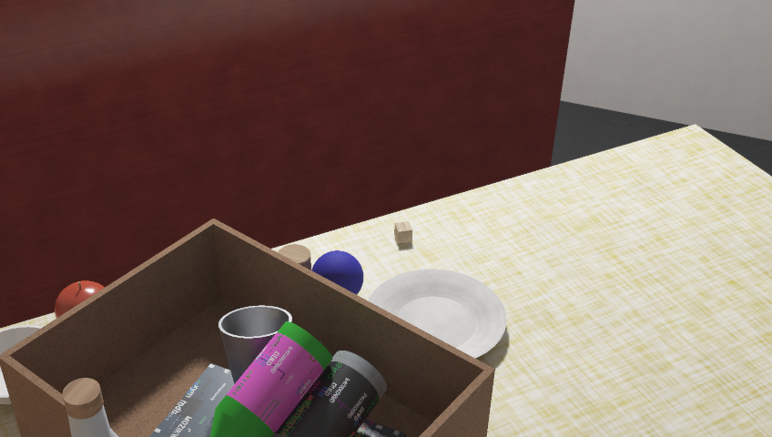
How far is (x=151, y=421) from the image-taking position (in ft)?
3.530

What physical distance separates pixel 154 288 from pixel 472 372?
1.263 ft

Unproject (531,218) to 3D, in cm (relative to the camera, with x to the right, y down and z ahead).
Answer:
(20.6, -0.1, 139.7)

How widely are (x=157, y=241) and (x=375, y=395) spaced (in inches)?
31.62

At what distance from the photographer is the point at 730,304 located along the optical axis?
1.257m

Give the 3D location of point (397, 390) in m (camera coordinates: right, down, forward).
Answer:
(0.013, 0.191, 1.097)

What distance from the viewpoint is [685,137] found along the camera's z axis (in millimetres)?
1583

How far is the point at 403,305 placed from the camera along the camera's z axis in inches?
48.65

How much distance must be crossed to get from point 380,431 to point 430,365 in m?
0.088

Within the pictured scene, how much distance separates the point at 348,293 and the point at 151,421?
10.10 inches

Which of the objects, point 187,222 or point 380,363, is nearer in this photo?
point 380,363

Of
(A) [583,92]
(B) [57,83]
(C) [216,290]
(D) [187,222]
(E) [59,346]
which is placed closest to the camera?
(E) [59,346]

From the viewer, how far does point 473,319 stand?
3.997 ft

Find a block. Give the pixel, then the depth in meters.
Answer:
(403, 232), 1.334 meters

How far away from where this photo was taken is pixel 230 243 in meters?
1.167

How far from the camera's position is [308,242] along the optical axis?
4.396 feet

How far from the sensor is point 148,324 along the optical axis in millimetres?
1146

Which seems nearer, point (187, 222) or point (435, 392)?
point (435, 392)
